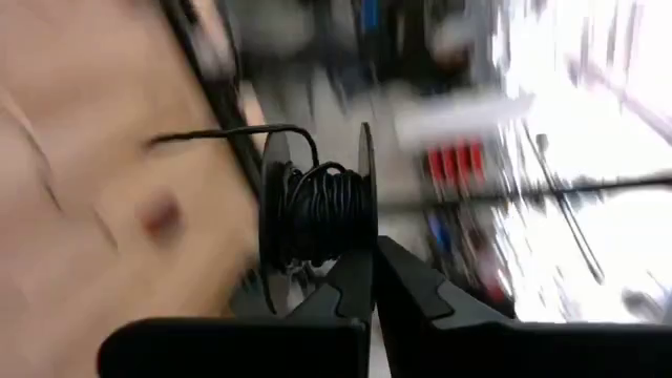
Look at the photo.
Query: Give the depth of pixel column 49, row 211 relative to the camera. In centimeters, please. Number only.
Result: 42.1
Query: Any idea how far pixel column 211, row 246 is from pixel column 20, row 284? In centimeters, please. Number only.
Result: 31.1
Query: Please verify whether the lens is less than 30 cm from pixel column 91, row 102. Reply YES or NO.
Result: NO
Query: Which of pixel column 179, row 294 and pixel column 211, row 246 is the camera farther from?
Result: pixel column 211, row 246
Query: In terms of depth, which comes first from the camera: pixel column 113, row 281 or pixel column 185, row 280?
Result: pixel column 113, row 281
Query: What's the camera depth reading for pixel column 20, row 284? In centimeters, please. Number only.
Result: 38.6
